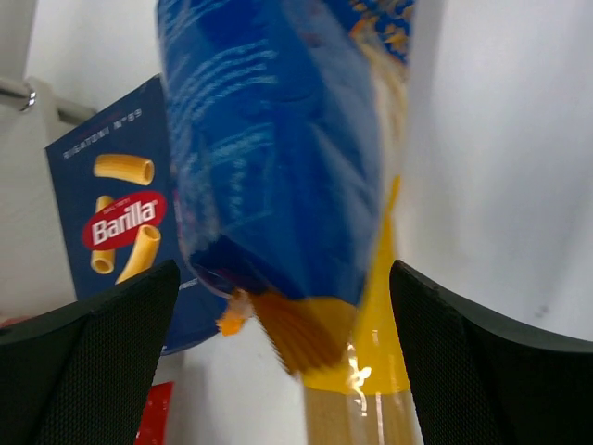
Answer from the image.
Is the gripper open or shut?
Open
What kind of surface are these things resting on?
A plain white surface
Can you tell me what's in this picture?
A robot's dark gripper fingers reach toward a blurry, shiny blue and orange package, with a dark-blue Barilla rigatoni box and a long yellow item nearby on a white surface.
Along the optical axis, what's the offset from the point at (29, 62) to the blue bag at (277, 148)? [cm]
-35.0 cm
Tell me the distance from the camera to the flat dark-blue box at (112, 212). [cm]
28.6 cm
